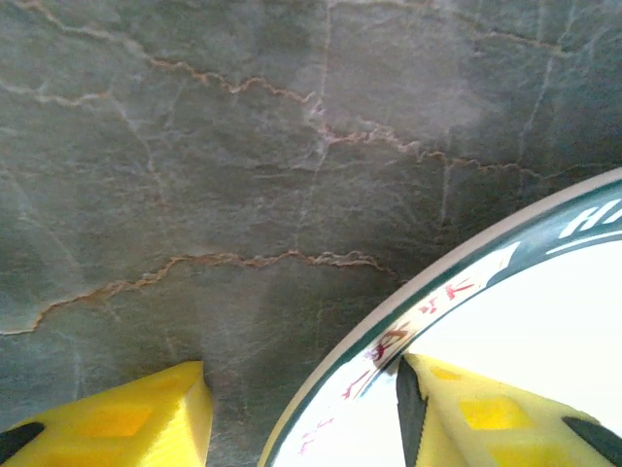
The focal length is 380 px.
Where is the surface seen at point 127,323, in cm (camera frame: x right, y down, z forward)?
(-3.8, 1.9, 8.0)

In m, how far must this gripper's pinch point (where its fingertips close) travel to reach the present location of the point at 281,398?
0.01

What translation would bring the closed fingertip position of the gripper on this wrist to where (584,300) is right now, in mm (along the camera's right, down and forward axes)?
(71, -18, 5)

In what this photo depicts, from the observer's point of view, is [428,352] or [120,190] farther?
[428,352]

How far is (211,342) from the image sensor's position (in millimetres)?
87

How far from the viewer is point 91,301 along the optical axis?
76 millimetres

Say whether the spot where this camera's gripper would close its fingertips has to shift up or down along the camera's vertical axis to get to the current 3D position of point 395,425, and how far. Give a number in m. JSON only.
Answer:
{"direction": "down", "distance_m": 0.020}

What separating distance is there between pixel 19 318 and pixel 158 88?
54 mm

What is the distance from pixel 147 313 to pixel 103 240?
0.061ft

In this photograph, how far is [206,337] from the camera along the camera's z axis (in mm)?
86

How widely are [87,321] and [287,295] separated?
0.04 metres

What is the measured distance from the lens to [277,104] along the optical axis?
0.07 metres

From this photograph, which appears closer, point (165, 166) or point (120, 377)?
point (165, 166)

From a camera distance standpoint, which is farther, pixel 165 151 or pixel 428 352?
pixel 428 352

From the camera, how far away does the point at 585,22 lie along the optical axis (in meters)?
0.07

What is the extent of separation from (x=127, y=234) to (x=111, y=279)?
0.01m

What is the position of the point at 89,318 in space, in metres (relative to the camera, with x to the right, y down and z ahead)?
(-0.044, 0.017, 0.078)

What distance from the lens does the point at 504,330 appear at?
3.87 inches

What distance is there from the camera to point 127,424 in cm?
7.2

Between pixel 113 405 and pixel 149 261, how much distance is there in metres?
0.03

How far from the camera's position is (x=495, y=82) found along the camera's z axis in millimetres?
70

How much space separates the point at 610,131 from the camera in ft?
0.27

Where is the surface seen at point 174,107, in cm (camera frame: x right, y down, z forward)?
(-2.1, -2.1, 6.2)

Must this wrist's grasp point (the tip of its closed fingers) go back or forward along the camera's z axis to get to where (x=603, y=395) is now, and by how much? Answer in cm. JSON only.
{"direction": "forward", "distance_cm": 2.7}
